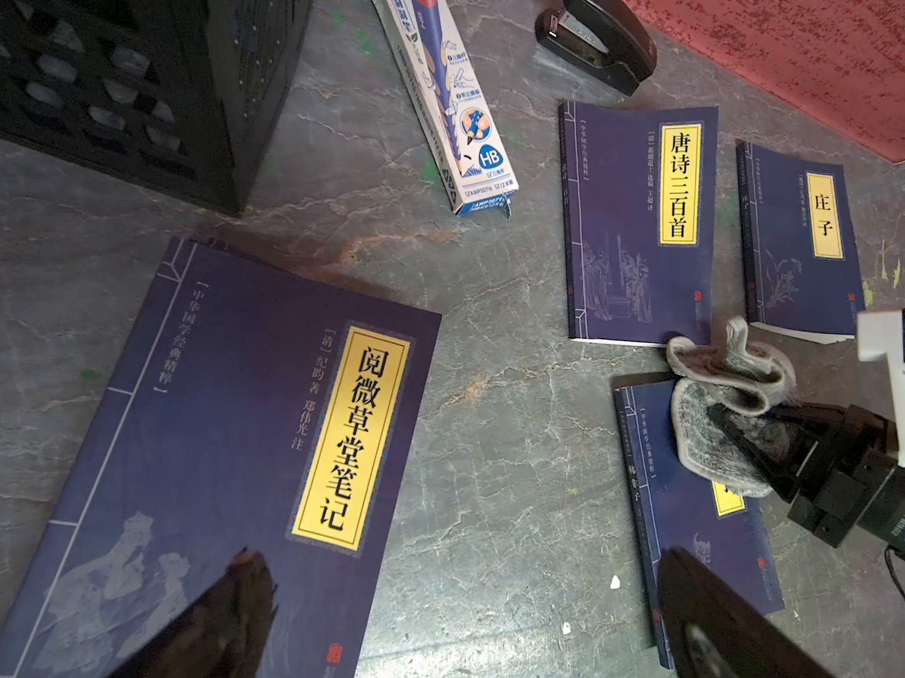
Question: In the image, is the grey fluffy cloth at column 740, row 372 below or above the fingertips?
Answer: above

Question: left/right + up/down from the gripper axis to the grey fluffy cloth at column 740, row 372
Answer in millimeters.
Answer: right by 208 millimetres, then down by 63 millimetres

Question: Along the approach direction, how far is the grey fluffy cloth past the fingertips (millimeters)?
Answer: 195 millimetres

